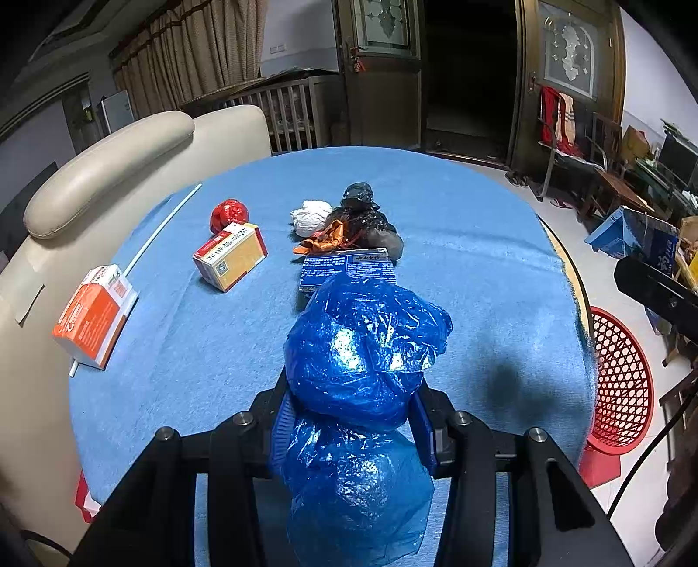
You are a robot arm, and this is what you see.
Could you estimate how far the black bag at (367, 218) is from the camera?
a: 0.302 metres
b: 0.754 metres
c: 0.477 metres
a

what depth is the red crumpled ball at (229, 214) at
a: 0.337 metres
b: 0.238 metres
a

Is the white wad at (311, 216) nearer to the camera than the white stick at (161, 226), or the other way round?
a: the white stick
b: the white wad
b

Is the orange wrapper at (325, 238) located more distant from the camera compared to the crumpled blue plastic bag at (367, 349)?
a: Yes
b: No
a

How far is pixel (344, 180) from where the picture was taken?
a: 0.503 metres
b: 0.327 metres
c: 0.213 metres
a

